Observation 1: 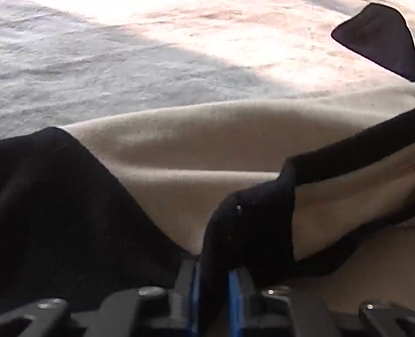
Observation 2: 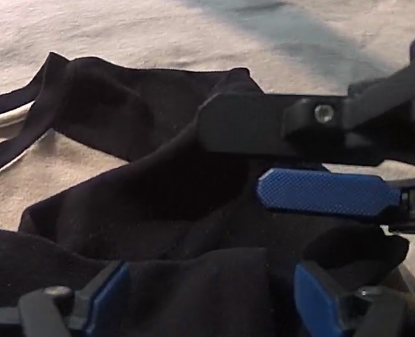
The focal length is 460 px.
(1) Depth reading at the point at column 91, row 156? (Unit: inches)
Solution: 9.3in
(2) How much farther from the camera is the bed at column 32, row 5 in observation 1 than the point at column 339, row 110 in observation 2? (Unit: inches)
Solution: 12.9in
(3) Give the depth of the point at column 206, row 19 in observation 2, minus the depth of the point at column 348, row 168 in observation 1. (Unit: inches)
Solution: 6.0in
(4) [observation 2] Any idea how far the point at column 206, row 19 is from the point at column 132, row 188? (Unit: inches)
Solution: 6.9in
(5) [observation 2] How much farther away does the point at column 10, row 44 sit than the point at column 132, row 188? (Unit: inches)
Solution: 3.5in
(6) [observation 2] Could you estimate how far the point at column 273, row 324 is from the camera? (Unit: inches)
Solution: 6.4in
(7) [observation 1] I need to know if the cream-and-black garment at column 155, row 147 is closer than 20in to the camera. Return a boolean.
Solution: true
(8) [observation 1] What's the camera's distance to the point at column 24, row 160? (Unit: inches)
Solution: 7.7in
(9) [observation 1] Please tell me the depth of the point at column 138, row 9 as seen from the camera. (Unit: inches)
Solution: 17.9in
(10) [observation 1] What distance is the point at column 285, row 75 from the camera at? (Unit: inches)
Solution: 14.5in
